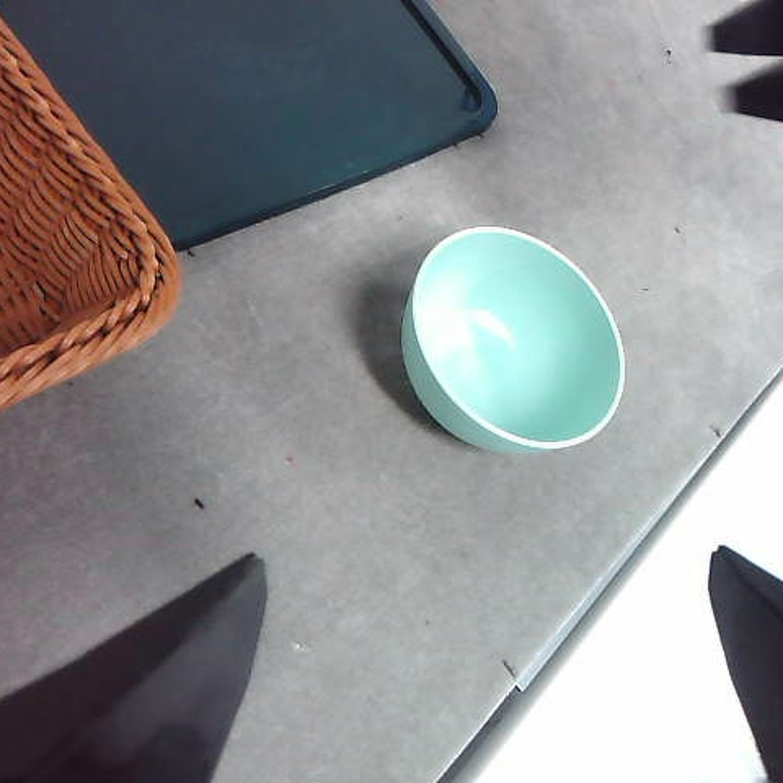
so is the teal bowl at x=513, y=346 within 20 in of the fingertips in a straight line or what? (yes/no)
yes
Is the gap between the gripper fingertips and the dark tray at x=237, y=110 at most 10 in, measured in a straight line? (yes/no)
no
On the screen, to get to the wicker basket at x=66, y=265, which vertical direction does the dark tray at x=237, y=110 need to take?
down
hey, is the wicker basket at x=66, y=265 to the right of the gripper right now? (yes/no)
no
